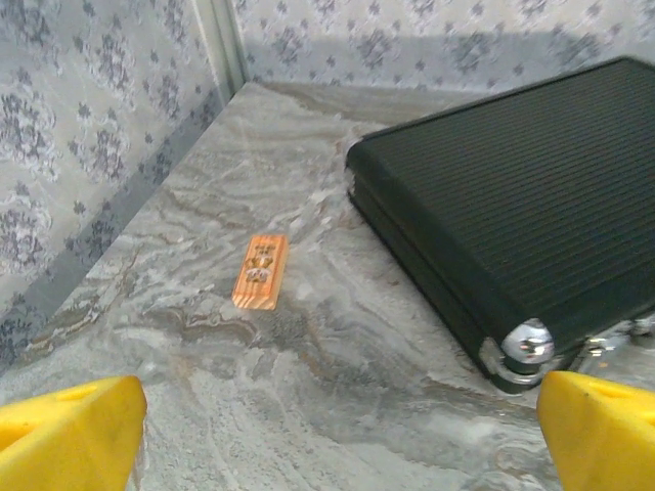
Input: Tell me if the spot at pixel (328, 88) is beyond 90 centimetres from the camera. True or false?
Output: False.
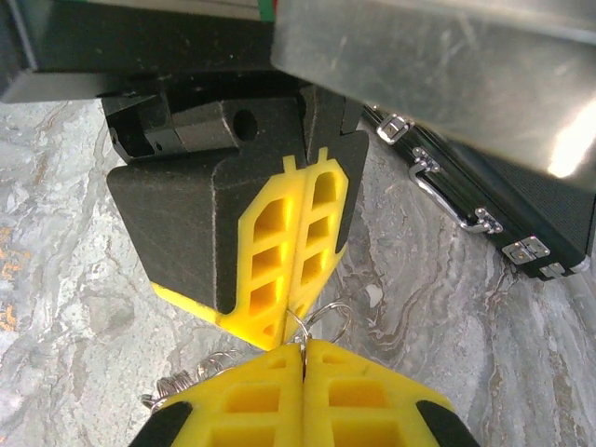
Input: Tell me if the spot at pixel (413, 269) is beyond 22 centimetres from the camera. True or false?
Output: True.
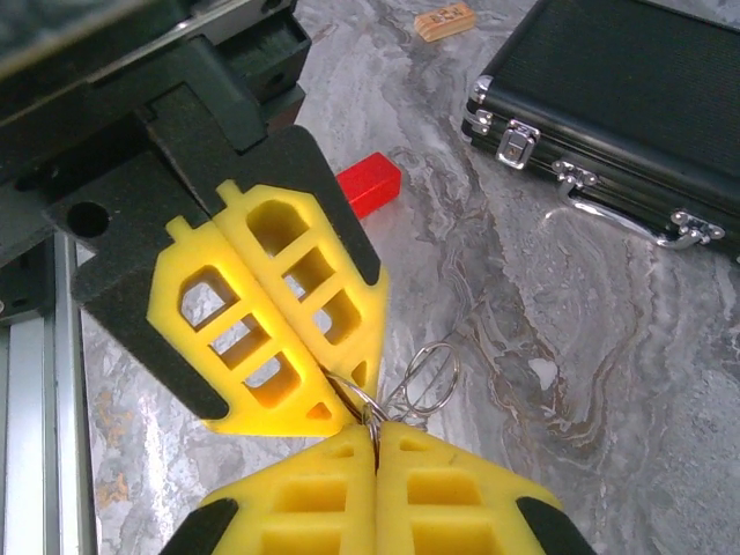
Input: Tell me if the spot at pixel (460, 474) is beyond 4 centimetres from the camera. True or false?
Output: True.
